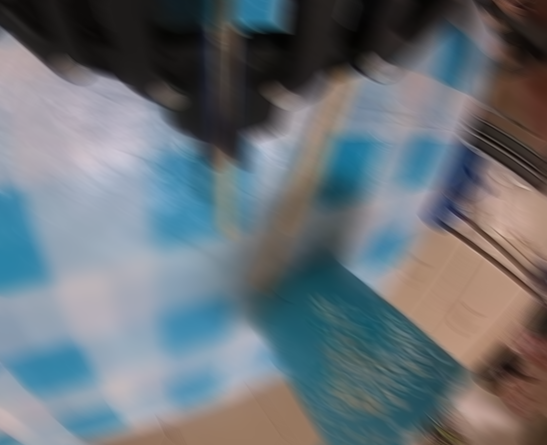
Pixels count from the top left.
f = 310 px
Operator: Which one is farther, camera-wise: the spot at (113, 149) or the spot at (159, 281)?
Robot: The spot at (159, 281)
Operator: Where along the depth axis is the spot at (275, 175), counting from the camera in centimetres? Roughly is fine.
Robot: ~18 cm
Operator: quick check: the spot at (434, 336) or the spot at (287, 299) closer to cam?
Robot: The spot at (287, 299)
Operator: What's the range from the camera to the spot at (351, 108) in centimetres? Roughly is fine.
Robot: ~18 cm
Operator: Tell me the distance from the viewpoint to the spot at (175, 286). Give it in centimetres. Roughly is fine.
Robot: ~18 cm
